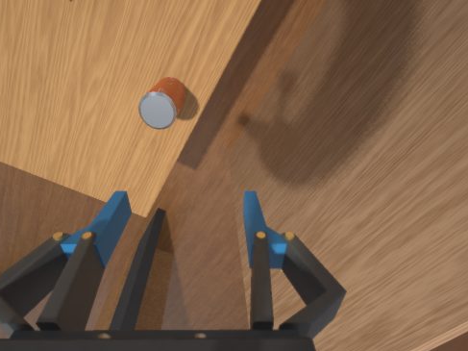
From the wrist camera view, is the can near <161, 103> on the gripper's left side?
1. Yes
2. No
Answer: 1
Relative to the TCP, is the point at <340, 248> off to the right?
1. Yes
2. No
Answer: 1
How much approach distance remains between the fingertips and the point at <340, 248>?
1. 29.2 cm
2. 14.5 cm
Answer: 2
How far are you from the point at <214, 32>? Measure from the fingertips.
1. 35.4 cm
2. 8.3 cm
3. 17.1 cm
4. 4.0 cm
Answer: 1
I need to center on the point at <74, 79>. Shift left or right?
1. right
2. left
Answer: 2
